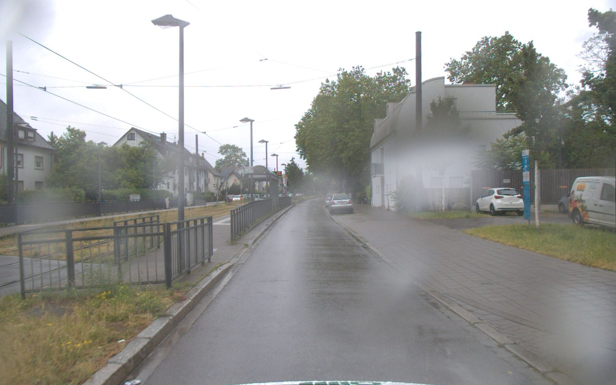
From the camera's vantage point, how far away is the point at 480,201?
3053 cm

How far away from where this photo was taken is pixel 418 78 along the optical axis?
33.2m

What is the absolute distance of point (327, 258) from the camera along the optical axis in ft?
41.1

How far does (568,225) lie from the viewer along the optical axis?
18118mm

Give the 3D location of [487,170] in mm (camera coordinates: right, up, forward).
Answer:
(10904, 1100, 32358)

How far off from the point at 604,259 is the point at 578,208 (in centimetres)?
988

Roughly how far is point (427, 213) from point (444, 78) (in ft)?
43.9

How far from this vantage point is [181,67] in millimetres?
9704

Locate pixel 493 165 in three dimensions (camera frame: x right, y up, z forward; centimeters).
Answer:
(1138, 145, 3262)

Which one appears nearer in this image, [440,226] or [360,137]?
[440,226]

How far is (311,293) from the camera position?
8.02 m

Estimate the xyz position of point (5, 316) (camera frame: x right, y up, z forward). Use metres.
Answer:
(-3.47, -1.37, 5.86)

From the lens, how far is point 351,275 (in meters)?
9.97

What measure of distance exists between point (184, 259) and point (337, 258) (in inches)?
179

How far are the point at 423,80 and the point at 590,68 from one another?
2627 cm

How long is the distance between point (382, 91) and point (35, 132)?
136ft

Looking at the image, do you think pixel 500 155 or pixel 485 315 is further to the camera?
pixel 500 155

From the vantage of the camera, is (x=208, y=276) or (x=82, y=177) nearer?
(x=208, y=276)

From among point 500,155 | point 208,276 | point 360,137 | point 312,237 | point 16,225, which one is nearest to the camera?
point 208,276

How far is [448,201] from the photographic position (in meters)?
33.9

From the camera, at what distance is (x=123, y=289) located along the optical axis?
682cm

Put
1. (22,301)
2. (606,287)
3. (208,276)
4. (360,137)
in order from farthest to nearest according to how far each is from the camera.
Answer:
(360,137) > (208,276) > (606,287) > (22,301)

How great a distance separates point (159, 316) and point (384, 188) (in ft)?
139
